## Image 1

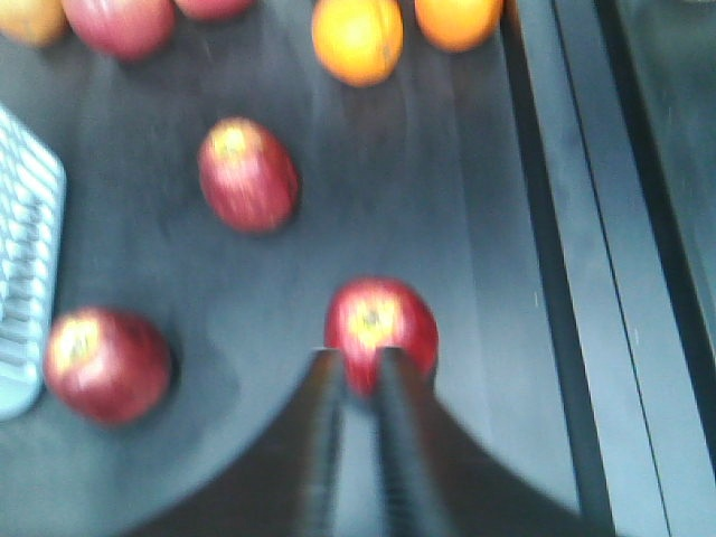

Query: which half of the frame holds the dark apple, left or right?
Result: left
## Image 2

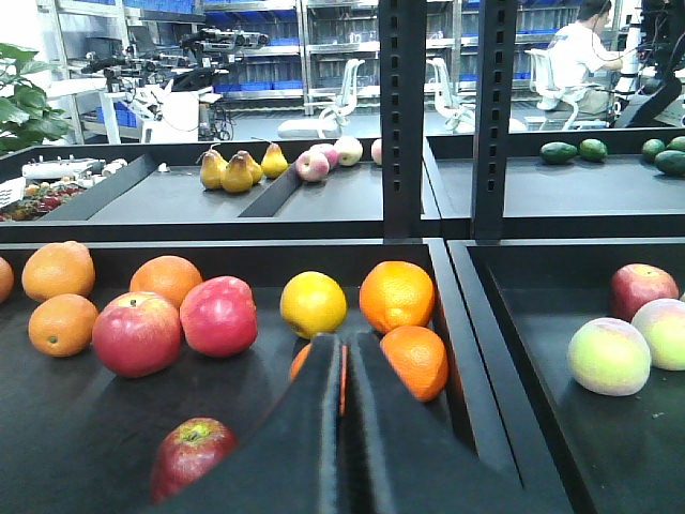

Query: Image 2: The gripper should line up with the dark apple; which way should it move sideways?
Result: left
